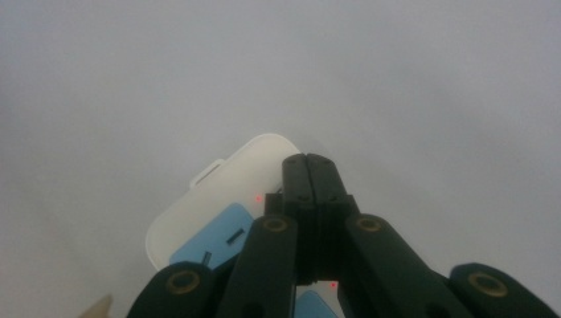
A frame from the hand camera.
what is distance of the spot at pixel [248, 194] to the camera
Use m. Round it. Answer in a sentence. The camera is separated from the spot at pixel [248, 194] by 0.11 m.
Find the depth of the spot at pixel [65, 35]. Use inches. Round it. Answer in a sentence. Relative to the camera, the spot at pixel [65, 35] sits at a depth of 6 in.
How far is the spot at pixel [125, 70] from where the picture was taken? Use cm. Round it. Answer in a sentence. From the viewpoint of this photo, the spot at pixel [125, 70] is 15 cm away.
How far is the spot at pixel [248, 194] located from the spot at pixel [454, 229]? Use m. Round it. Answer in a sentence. The spot at pixel [454, 229] lies at a distance from the spot at pixel [248, 194] of about 0.10 m.
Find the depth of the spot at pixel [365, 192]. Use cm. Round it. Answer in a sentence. Looking through the camera, the spot at pixel [365, 192] is about 14 cm away.
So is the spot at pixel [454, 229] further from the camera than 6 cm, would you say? Yes
